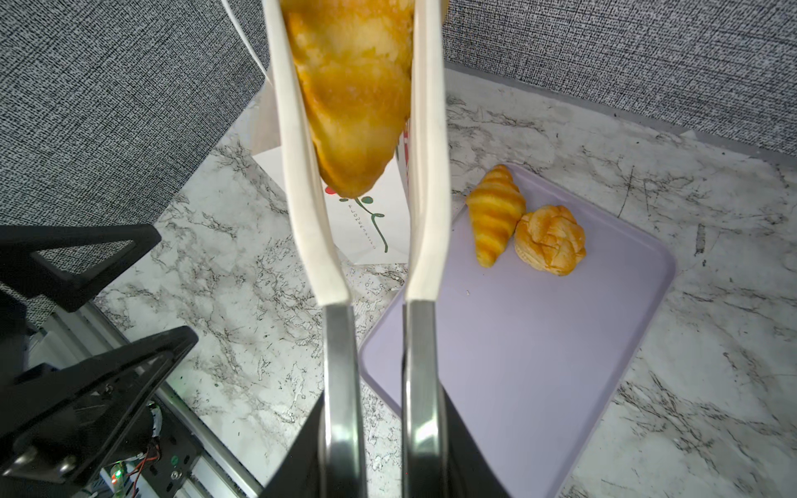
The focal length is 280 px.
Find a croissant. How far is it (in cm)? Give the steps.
Pixel: (496, 203)
Endpoints: (465, 201), (515, 227)
Apparent span = √((515 − 465)² + (227 − 201)²) = 56 px
True span ≈ 7.6 cm
Distance from the camera = focal length × true span ÷ apparent span = 280 × 7.6 ÷ 56 = 38.0 cm
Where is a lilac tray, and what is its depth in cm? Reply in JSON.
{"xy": [541, 336], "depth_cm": 36.4}
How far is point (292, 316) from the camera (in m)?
0.439
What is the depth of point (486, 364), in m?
0.364
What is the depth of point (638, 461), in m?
0.309
